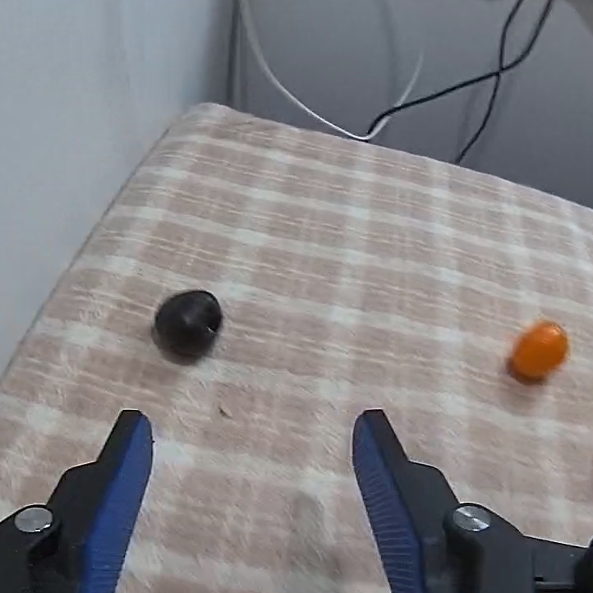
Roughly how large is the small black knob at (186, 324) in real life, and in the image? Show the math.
True size ≈ 2.6 cm
Endpoints: (173, 354), (201, 290)
Size in the image = √((201 - 173)² + (354 - 290)²) = 70 px
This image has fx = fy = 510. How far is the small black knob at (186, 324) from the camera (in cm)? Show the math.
Depth = focal length · true size / size in the image = 510 · 2.6 / 70 = 18.9 cm
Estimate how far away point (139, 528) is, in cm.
14.0
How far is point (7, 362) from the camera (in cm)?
17.5
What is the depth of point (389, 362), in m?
0.20
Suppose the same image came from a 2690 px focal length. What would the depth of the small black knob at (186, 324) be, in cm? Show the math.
Depth = focal length · true size / size in the image = 2690 · 2.6 / 70 = 99.9 cm
